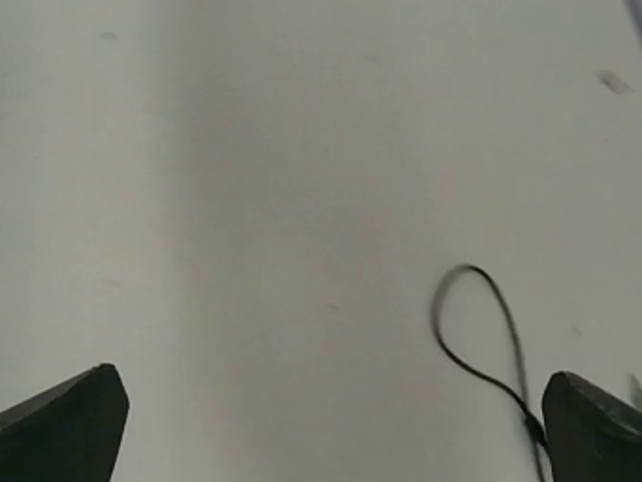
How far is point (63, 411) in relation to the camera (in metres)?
0.12

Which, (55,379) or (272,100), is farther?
(272,100)

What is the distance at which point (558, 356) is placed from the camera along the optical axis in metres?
0.53

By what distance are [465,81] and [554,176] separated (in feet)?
0.36

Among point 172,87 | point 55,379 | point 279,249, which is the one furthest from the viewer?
point 172,87

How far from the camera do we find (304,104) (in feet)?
1.90

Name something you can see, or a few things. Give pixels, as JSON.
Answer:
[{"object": "trailing cable", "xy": [469, 273]}]

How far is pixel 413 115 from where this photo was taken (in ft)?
1.97

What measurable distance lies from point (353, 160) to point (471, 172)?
0.321ft

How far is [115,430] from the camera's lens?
0.478ft

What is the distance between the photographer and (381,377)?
48.4 centimetres

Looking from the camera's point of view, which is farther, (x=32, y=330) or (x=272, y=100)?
(x=272, y=100)

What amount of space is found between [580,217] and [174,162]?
32.1 centimetres

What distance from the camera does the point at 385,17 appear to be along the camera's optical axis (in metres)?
0.64

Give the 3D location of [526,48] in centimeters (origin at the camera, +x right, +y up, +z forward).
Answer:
(18.5, 17.3, 66.9)

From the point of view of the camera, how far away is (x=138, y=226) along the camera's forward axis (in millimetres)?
496

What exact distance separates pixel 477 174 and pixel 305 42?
173 millimetres

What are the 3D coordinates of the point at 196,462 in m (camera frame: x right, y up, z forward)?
(-0.073, -0.131, 0.432)
